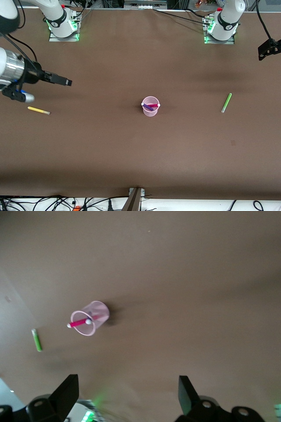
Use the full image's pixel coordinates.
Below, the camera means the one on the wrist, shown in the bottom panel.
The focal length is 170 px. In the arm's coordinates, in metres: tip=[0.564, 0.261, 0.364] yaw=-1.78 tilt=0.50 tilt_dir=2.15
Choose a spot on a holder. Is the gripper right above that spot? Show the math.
Holder: pixel (90, 317)
Where the gripper would land: (183, 282)
Gap right in the image ≈ -0.258 m
Gap up in the image ≈ -0.108 m
Image right, in the arm's axes = (cos(yaw), sin(yaw)) = (cos(-1.78), sin(-1.78)) = (-0.208, -0.978)
Image up, in the arm's axes = (-sin(yaw), cos(yaw)) = (0.978, -0.208)
Move = gap right · image right + gap up · image up = -0.258 · (-0.208, -0.978) + (-0.108) · (0.978, -0.208) = (-0.052, 0.275) m
Target = tip + move = (0.564, 0.261) + (-0.052, 0.275) = (0.512, 0.536) m
Distance to move = √((-0.052)² + 0.275²) = 0.280 m
Lined up (within 0.02 m)? 0.280 ≥ 0.02, so no
